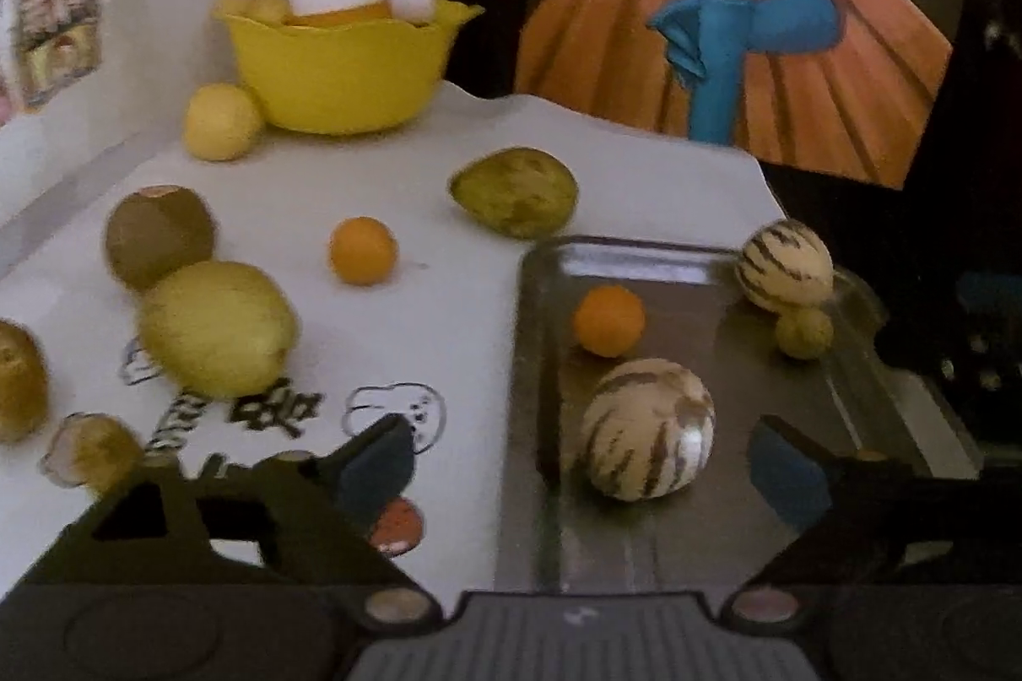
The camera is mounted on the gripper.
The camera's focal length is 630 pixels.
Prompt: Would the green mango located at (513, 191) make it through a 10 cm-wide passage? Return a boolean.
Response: true

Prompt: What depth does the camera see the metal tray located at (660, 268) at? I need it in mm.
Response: 357 mm or so.

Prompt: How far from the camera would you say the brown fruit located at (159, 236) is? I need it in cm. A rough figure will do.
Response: Looks like 24 cm.

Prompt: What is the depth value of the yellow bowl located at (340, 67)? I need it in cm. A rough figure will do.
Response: Maybe 40 cm.

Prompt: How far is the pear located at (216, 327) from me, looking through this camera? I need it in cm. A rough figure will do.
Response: 20 cm or so.

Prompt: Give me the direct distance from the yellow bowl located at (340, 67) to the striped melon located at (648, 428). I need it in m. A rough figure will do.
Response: Around 0.33 m.

